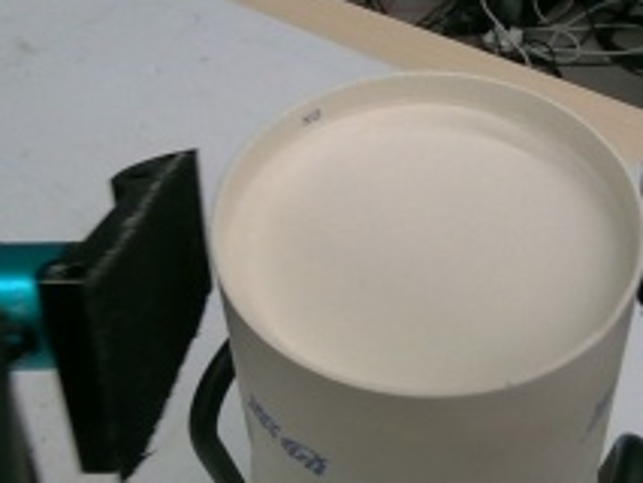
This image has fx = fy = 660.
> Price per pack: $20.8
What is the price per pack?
$20.8
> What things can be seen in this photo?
A white upside-down cup with blue print, a black gripper jaw with a teal part, curved black pieces beside the cup, and a tangle of cables in the background.
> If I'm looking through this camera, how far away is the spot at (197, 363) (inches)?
11.6
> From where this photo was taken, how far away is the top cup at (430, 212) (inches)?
3.6
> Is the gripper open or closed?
Open
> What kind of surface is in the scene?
A pale grey tabletop with a wood-coloured edge
